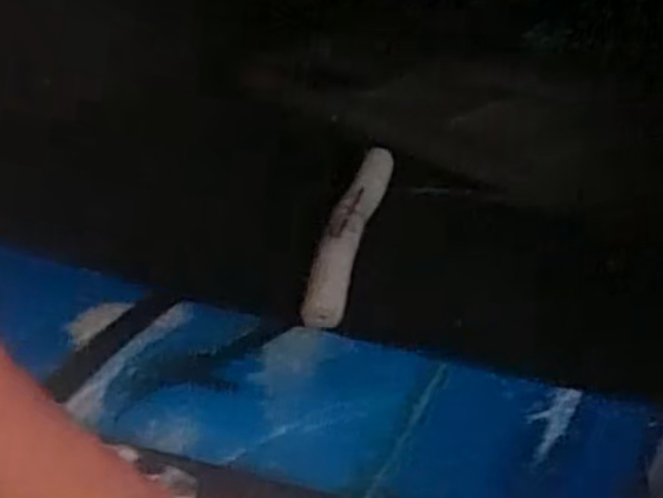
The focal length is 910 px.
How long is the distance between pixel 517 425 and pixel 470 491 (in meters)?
0.05

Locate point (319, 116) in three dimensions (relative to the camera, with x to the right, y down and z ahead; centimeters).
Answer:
(-1.5, -16.5, 113.3)

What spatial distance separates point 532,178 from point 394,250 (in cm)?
26.7

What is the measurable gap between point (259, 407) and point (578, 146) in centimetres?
103.9

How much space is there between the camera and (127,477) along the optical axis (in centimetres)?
36.3

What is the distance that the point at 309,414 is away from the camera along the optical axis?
1.797 ft

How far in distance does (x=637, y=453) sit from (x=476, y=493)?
9.2 centimetres

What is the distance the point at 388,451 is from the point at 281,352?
108mm

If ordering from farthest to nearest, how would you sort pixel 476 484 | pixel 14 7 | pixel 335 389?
1. pixel 14 7
2. pixel 335 389
3. pixel 476 484

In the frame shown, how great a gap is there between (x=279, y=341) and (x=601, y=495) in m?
0.23

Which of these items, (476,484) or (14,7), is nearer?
(476,484)

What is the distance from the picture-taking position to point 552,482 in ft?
1.65

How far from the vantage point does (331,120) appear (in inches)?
44.81

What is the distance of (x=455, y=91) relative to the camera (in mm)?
1179

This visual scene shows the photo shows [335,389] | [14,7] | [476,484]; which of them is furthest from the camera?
[14,7]

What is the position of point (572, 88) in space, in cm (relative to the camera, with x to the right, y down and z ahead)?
(36.9, -24.4, 138.1)

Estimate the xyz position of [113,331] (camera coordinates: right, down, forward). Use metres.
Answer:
(-0.151, 0.057, 0.631)

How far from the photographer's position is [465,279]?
5.360ft

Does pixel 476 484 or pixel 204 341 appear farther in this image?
pixel 204 341

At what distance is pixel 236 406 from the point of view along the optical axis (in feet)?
1.83

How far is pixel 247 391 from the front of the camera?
56.8cm

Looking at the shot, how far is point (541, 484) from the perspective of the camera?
504 mm

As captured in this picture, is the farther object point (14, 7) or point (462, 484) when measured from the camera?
point (14, 7)
